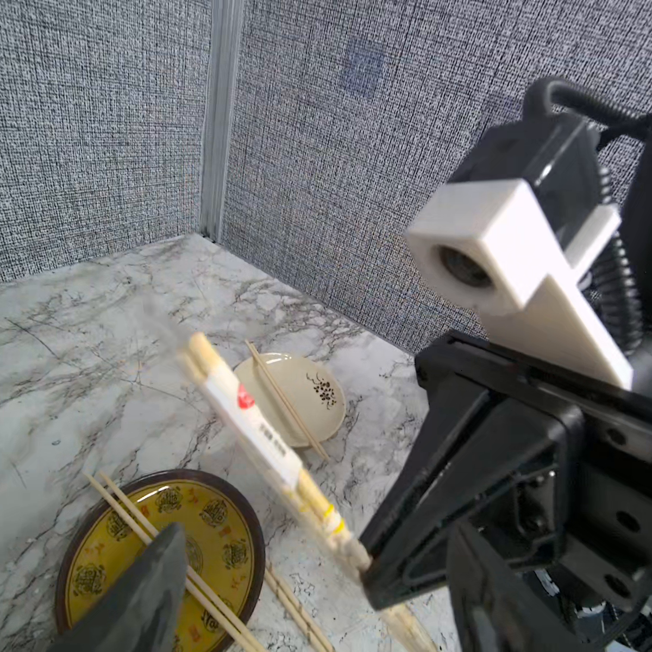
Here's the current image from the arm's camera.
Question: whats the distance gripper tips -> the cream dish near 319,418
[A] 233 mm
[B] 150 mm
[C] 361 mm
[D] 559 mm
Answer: [C] 361 mm

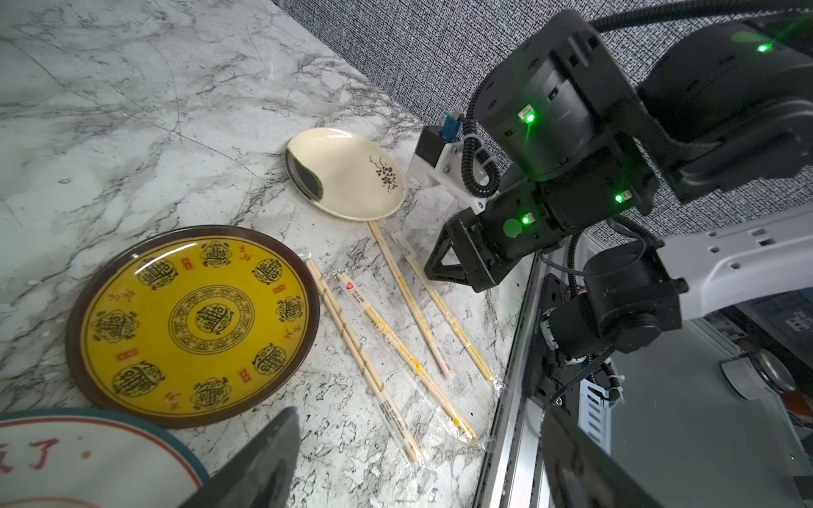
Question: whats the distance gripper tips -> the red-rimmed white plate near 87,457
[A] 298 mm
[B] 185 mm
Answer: [B] 185 mm

